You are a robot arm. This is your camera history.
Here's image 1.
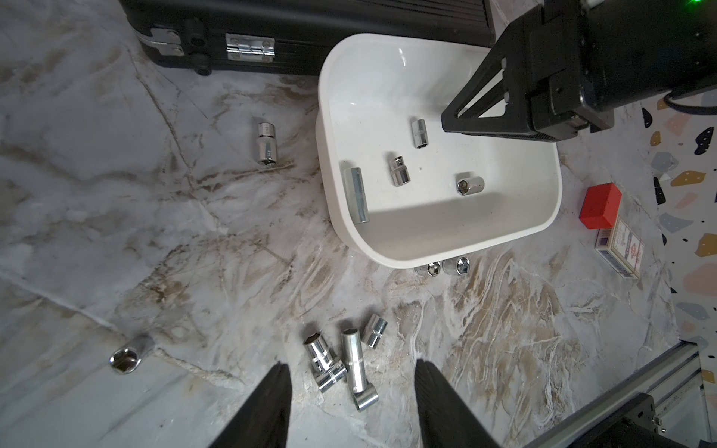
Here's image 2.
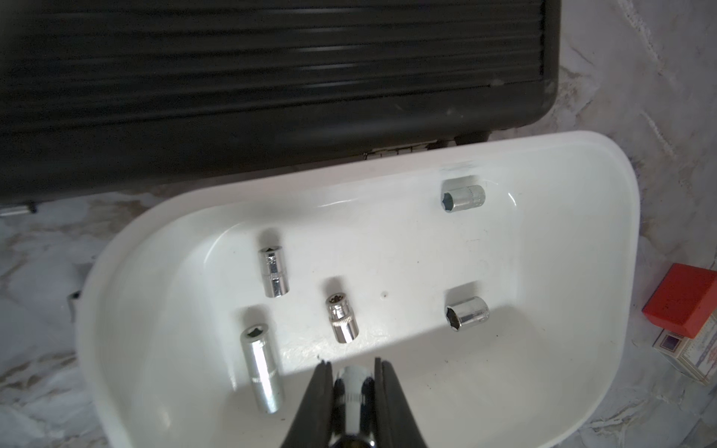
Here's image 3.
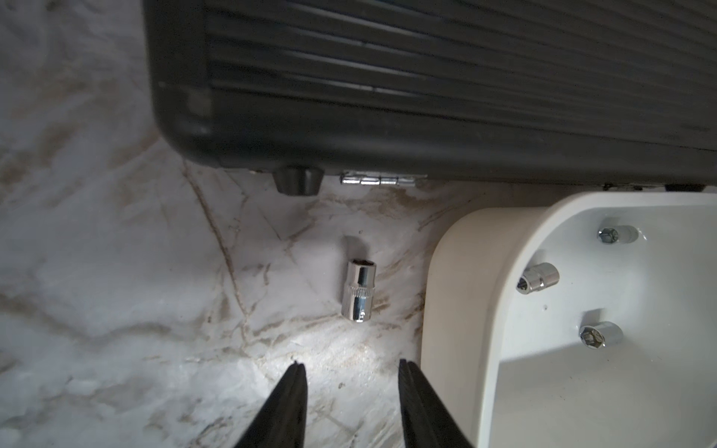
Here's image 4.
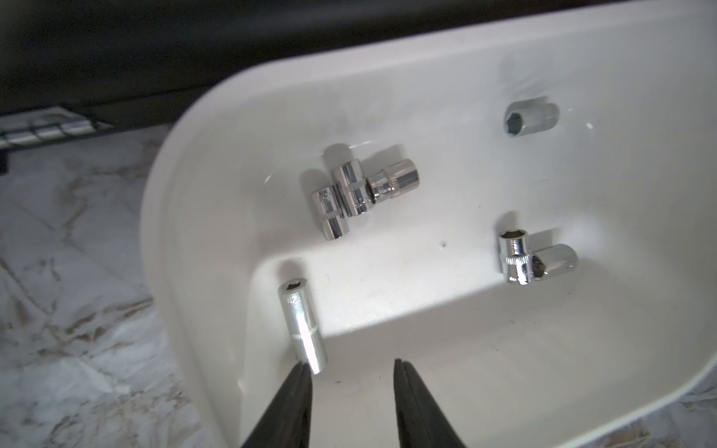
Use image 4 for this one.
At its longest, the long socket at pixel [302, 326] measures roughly fifty-three millimetres.
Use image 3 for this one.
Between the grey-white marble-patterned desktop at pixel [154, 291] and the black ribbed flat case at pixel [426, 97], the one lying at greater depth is the grey-white marble-patterned desktop.
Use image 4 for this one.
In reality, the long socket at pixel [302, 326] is sixteen millimetres wide.
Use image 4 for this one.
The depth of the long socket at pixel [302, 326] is one hundred thirty-eight millimetres.
